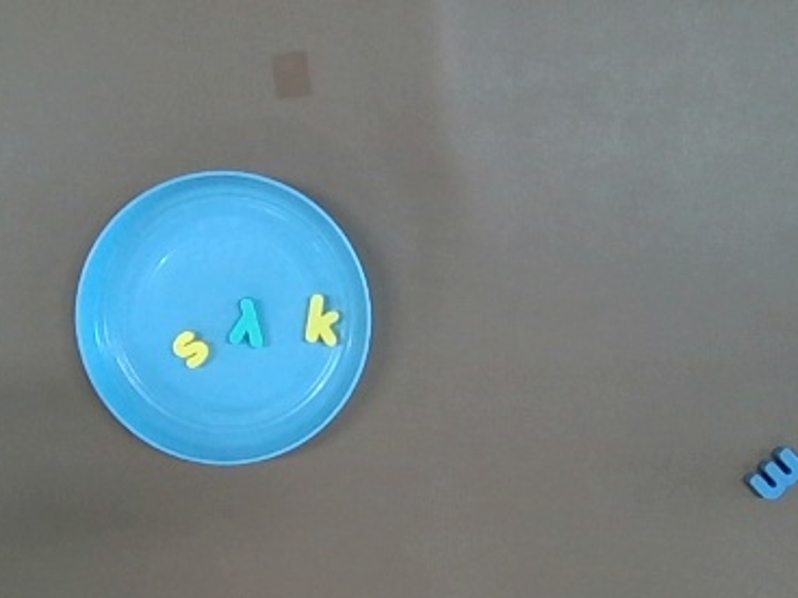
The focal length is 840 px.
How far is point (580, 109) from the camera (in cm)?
56.5
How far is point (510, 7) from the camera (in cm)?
55.7
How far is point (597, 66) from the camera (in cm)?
56.2
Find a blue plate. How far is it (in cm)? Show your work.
Position in the image: (213, 241)
Endpoints: (76, 318), (369, 318)
Apparent span = 369 − 76 = 293 px
Real span ≈ 19.6 cm
Distance from the camera = focal length × real span ÷ apparent span = 840 × 19.6 ÷ 293 = 56.2 cm
